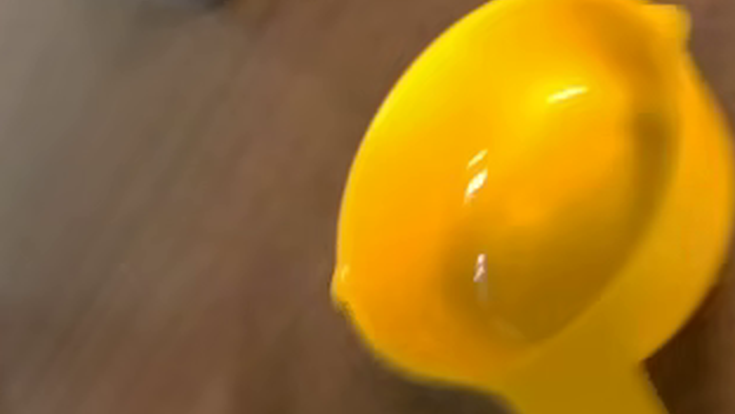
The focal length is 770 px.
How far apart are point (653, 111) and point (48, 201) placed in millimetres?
282

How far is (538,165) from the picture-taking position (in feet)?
0.46

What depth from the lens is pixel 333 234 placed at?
194 millimetres

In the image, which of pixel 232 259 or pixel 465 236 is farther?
pixel 232 259

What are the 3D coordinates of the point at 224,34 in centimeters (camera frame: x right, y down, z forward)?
(-4.5, -5.5, 25.2)

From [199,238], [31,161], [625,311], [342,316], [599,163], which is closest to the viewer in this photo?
[625,311]

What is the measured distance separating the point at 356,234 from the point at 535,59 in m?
0.05

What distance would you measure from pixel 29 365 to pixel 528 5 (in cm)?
27.4

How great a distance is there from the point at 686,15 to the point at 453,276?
0.208 feet

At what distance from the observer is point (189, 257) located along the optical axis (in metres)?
0.24

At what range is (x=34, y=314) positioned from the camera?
331mm

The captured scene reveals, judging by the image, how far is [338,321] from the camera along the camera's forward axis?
0.19 m

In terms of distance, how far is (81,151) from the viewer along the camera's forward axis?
0.32 metres

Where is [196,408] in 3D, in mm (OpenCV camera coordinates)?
(-49, 59, 227)

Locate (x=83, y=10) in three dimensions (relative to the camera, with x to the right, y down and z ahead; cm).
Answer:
(-12.3, -8.6, 35.0)

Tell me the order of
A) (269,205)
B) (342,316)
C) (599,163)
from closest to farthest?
(599,163) → (342,316) → (269,205)

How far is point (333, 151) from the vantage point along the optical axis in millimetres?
200

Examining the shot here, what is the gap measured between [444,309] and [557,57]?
50 mm

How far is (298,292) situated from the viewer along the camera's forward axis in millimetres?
200

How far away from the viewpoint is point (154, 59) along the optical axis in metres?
0.29

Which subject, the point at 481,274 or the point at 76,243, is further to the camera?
the point at 76,243

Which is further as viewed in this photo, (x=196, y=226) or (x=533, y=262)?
(x=196, y=226)

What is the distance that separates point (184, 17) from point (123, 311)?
104 mm
